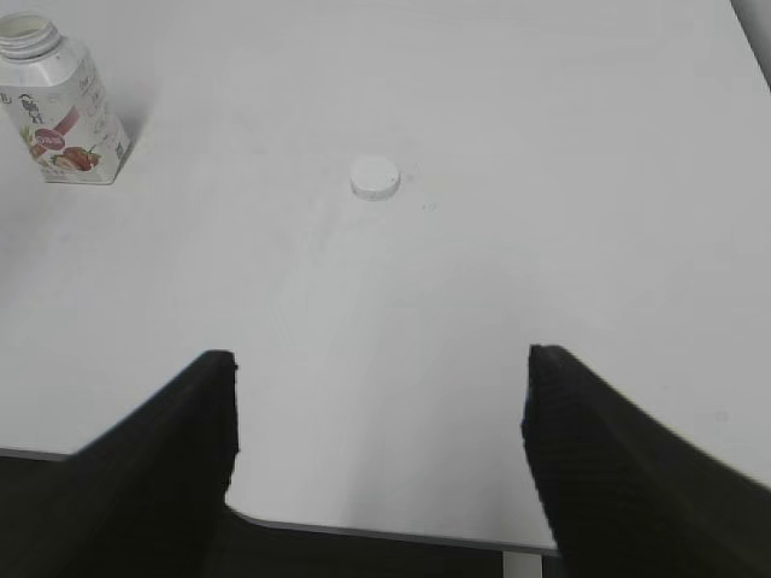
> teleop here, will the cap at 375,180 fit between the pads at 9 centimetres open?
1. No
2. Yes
2.
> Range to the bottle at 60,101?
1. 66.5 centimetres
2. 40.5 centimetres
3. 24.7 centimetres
2.
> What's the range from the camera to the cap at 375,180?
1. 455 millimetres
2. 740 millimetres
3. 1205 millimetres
1.
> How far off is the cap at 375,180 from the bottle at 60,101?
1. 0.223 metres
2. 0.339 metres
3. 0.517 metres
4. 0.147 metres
1.
